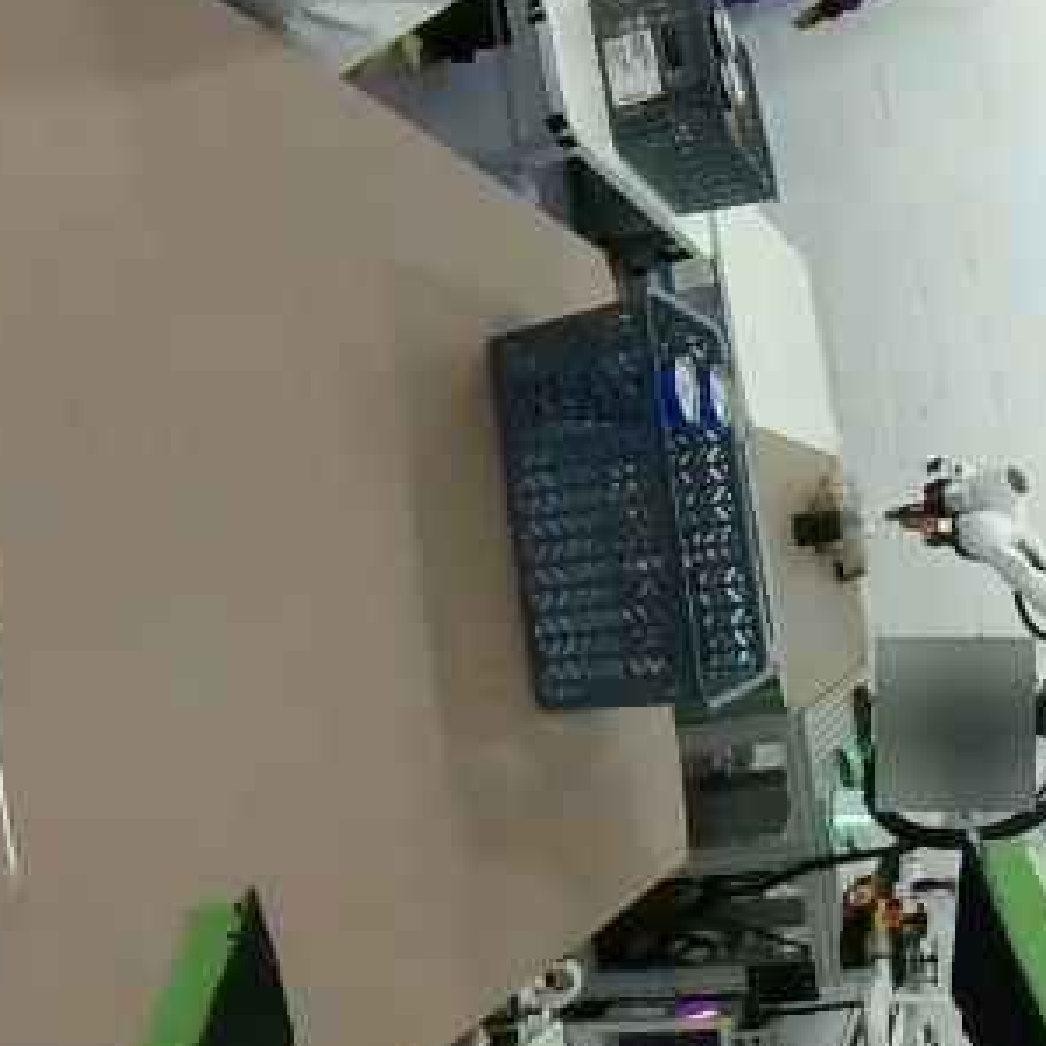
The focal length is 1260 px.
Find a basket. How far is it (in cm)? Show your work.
Position in the image: (627, 502)
Edges: (603, 308), (656, 700)
Size in the image = sqrt((656 - 603)^2 + (700 - 308)^2) = 396 px
Real size: about 27.2 cm
Depth = focal length * real size / size in the image = 1260 * 27.2 / 396 = 86.5 cm
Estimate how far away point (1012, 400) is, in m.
4.557
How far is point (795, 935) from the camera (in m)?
3.000
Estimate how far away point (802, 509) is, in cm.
316.9
